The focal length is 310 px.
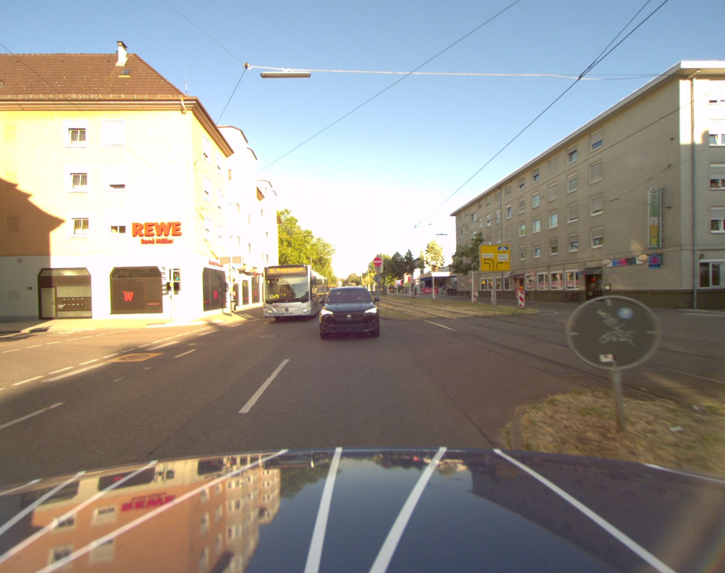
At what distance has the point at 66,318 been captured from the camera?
17489 millimetres

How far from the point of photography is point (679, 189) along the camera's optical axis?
2118cm

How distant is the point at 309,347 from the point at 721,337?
40.2 ft

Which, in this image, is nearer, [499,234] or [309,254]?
[499,234]

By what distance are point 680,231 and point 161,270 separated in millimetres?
32540

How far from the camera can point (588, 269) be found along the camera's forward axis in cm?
2805

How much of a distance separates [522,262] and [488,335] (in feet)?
102

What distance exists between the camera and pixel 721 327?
1274 cm

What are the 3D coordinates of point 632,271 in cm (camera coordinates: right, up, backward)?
(1950, 104, -2420)

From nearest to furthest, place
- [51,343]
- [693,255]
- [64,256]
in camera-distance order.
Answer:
[51,343]
[64,256]
[693,255]

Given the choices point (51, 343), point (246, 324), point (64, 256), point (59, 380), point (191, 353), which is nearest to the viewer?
point (59, 380)

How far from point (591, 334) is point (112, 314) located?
23.0m

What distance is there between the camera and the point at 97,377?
19.5ft

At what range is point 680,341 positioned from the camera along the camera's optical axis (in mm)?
8978

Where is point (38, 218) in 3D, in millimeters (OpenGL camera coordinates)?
(-19873, 4142, -17308)

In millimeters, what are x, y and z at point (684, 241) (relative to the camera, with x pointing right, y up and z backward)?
(19985, 2786, -21123)

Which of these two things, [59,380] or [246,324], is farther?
[246,324]

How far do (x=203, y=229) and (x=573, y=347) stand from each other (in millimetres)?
21487

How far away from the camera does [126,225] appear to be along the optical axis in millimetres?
17824

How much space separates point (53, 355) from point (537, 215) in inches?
1541

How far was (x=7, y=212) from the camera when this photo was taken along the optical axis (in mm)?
17160

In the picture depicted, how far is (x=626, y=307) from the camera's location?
23544 mm

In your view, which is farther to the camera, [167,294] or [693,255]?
[693,255]
